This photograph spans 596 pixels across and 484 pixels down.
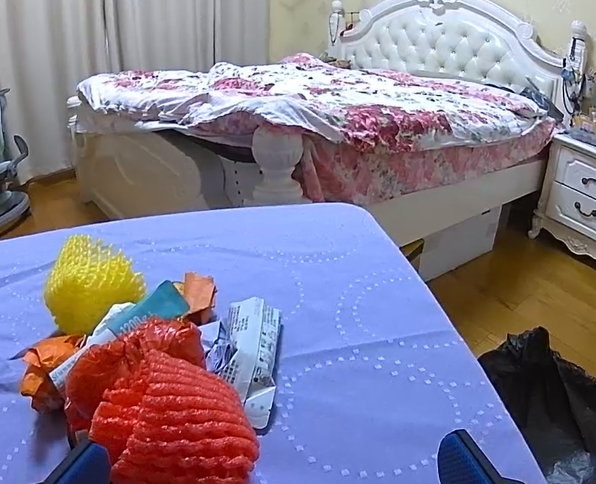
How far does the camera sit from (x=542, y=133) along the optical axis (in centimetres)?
157.3

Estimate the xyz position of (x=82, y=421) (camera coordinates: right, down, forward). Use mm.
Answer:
(-108, 86, 173)

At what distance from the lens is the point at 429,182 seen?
1.137 metres

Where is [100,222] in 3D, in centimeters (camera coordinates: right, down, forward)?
(-99.1, -13.4, 195.2)

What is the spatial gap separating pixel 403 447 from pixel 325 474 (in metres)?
0.045

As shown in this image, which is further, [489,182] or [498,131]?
[489,182]

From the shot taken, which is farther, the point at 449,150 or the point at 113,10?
the point at 113,10

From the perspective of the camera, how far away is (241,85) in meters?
1.177

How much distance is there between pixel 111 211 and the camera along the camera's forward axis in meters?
1.892

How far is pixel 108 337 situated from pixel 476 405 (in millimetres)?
222

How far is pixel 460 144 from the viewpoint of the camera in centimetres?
113.8

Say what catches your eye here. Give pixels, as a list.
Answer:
- orange foam fruit net (175, 436)

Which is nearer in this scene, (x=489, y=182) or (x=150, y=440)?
(x=150, y=440)

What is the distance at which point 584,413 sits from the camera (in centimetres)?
39.8

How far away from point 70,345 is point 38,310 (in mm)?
118

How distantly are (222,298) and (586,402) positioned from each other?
454 mm

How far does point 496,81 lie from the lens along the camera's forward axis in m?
2.107

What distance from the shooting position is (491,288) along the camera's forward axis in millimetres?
1450
